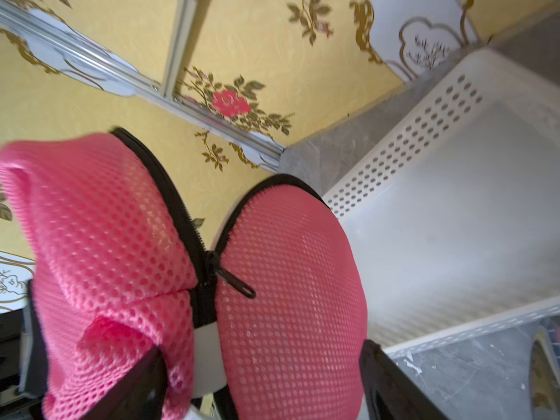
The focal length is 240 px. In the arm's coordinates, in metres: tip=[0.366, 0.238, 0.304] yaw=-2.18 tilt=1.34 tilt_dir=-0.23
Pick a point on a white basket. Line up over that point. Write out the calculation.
White basket: at (464, 208)
Spot straight below the gripper: (531, 391)
Error right in the image ≈ 0.031 m, ignoring height (the point only appears left of the landing spot because of the viewpoint)
Error up in the image ≈ 0.180 m
Image right, in the arm's axes = (cos(yaw), sin(yaw)) = (cos(-2.18), sin(-2.18)) = (-0.572, -0.820)
Image up, in the arm's axes = (-sin(yaw), cos(yaw)) = (0.820, -0.572)
Move = error right × image right + error up × image up = 0.031 × (-0.572, -0.820) + 0.180 × (0.820, -0.572) = (0.130, -0.128) m
Goal = tip + move = (0.366, 0.238) + (0.130, -0.128) = (0.496, 0.110) m
Length of the move = √(0.130² + (-0.128)²) = 0.182 m
Lined up already (within 0.02 m)? 0.182 ≥ 0.02, so no
